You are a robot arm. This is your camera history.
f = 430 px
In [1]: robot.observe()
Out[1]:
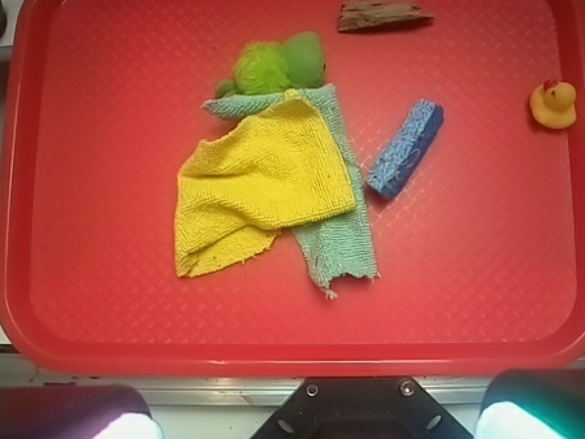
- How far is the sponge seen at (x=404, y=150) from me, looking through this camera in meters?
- 0.270m
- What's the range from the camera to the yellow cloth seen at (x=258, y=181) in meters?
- 0.281m
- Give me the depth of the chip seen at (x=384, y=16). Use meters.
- 0.298m
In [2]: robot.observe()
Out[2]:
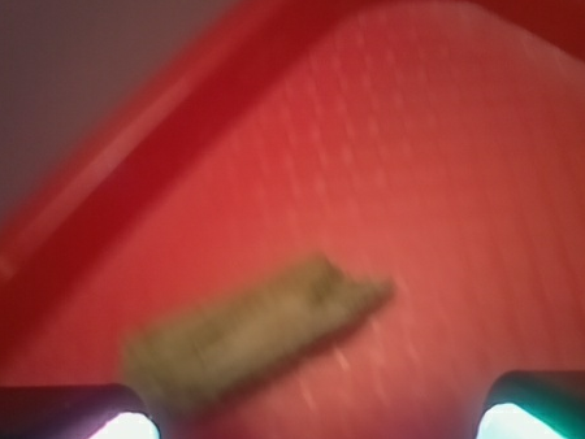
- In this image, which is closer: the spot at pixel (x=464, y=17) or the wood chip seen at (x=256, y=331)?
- the wood chip seen at (x=256, y=331)
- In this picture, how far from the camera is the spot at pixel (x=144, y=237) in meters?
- 0.116m
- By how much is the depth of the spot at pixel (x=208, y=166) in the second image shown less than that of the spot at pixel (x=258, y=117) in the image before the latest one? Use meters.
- 0.157m
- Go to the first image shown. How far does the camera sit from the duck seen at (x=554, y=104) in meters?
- 0.276m
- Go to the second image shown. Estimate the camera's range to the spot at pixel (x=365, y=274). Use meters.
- 0.105m
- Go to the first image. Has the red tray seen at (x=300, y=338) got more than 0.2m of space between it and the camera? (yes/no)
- yes
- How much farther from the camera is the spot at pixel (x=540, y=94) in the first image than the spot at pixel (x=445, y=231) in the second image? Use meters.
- 0.177m
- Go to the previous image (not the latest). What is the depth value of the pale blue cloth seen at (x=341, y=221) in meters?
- 0.275m
